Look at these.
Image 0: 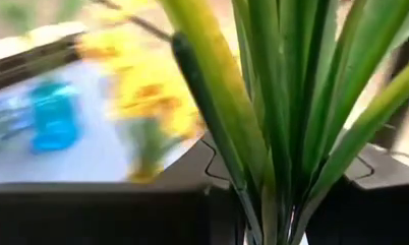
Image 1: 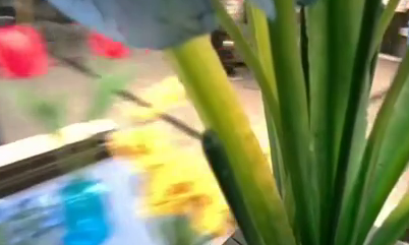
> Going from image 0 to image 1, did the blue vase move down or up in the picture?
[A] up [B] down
[B] down
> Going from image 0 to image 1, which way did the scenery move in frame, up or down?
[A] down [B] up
[A] down
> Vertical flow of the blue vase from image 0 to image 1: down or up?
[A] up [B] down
[B] down
